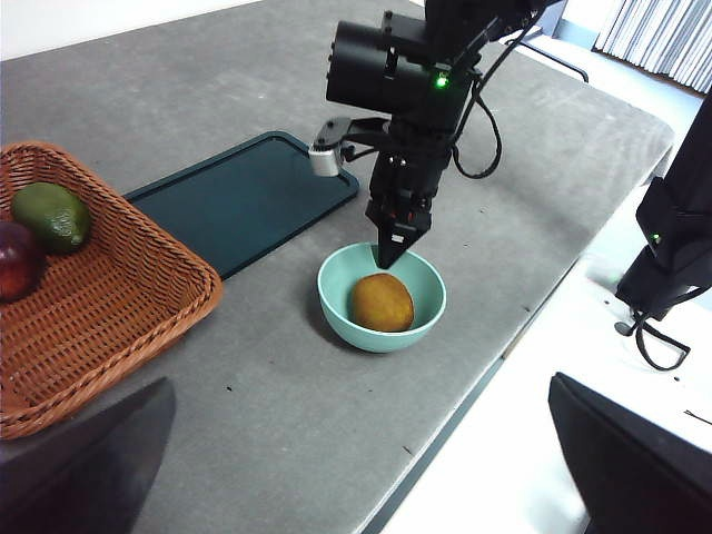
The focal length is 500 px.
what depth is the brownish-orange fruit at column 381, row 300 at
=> 0.464 metres
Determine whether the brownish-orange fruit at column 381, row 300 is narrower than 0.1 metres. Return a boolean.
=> true
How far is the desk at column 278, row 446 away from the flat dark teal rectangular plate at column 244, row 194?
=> 0.312 metres
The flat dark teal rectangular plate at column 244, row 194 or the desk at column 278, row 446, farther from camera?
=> the flat dark teal rectangular plate
